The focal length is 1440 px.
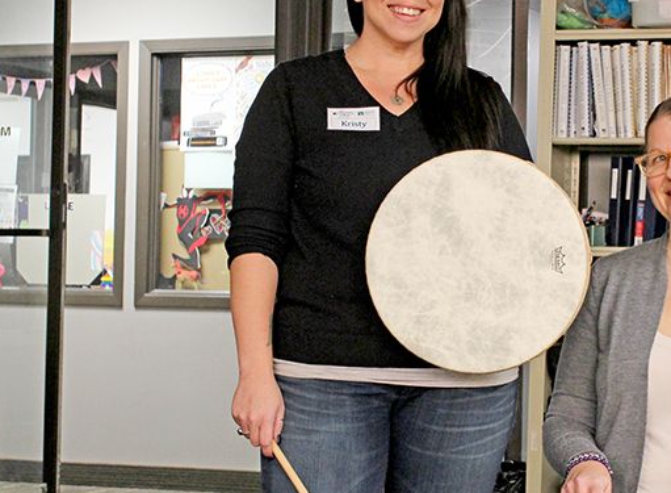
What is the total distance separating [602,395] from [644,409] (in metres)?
0.09

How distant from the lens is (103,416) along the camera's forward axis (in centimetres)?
702

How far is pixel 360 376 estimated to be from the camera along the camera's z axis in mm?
2022

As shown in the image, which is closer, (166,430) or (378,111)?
(378,111)

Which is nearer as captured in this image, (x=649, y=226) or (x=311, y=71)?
(x=311, y=71)

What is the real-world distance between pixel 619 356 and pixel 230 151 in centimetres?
489

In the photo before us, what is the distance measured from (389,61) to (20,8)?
3.76m

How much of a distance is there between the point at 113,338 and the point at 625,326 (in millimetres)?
5023

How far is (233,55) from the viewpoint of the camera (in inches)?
275

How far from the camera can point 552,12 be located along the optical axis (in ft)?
14.3

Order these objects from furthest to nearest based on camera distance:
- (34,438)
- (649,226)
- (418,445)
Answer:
1. (34,438)
2. (649,226)
3. (418,445)

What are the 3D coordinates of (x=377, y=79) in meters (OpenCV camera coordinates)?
(0.06, -0.24, 2.11)

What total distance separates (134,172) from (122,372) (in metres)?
0.97

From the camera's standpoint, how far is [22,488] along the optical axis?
555 cm

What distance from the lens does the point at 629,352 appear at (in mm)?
2223

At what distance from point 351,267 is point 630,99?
2.38 metres

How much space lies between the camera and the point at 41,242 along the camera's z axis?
5.53m

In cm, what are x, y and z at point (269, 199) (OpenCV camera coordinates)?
(-9, -7, 207)

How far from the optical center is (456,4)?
2.15 metres

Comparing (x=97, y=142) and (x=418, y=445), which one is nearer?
(x=418, y=445)

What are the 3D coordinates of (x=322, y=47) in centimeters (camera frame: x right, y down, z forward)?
(-5, -69, 507)

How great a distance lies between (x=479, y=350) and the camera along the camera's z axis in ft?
6.61

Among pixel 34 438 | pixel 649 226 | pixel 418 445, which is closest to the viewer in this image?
pixel 418 445
